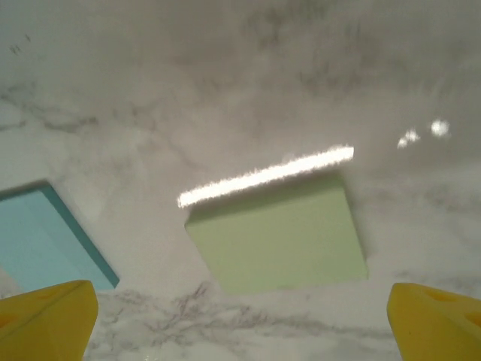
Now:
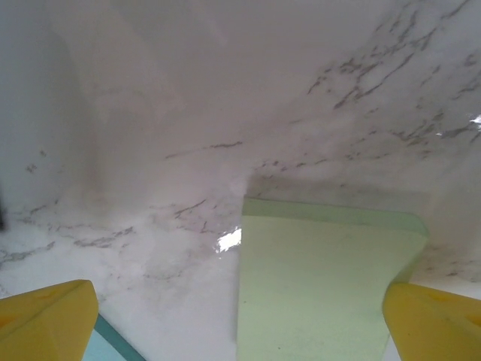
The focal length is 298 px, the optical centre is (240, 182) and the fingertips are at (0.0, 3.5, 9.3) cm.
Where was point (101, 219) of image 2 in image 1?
[71, 106]
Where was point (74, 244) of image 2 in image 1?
[43, 126]
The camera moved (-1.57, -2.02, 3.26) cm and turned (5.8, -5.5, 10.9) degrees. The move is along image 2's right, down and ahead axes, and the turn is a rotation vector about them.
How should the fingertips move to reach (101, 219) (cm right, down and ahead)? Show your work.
Match in image 1: (71, 106)
Lens distortion: small
Corrected for the turn = (71, 106) rotated by (-5.8, 5.5, -10.9) degrees = (101, 169)
Shift in y = 169 - 219 = -50 px
Pixels from centre = 169 - 182 = -13 px
Depth = (focal length × move down - pixels from centre × move ahead) / shift = (298 × (-2.02) - (-13) × 3.26) / (-50) = (-601.96 - (-42.38)) / (-50) = -559.58 / (-50) = 11.2 cm
Right of the camera = (x - centre x) × depth / focal length = (101 - 240) × 11.2 / 298 = -5.2 cm
Down from the camera = (y - centre y) × depth / focal length = (219 - 182) × 11.2 / 298 = 1.4 cm
Offset = (right, down, depth) - fingertips = (-5.2, 1.4, 11.2) - (0.0, 3.5, 9.3) = (-5.2, -2.1, 1.9) cm
Would the fingertips close on that exact spot? no
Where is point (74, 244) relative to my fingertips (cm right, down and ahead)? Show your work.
Match in image 1: (43, 126)
Lens distortion: small
Corrected for the turn = (43, 126) rotated by (-5.8, 5.5, -10.9) degrees = (79, 192)
Shift in y = 192 - 244 = -52 px
Pixels from centre = 192 - 182 = 10 px
Depth = (focal length × move down - pixels from centre × move ahead) / shift = (298 × (-2.02) - 10 × 3.26) / (-52) = (-601.96 - 32.6) / (-52) = -634.56 / (-52) = 12.2 cm
Right of the camera = (x - centre x) × depth / focal length = (74 - 240) × 12.2 / 298 = -6.8 cm
Down from the camera = (y - centre y) × depth / focal length = (244 - 182) × 12.2 / 298 = 2.5 cm
Offset = (right, down, depth) - fingertips = (-6.8, 2.5, 12.2) - (0.0, 3.5, 9.3) = (-6.8, -1.0, 2.9) cm
Would the fingertips close on that exact spot? no
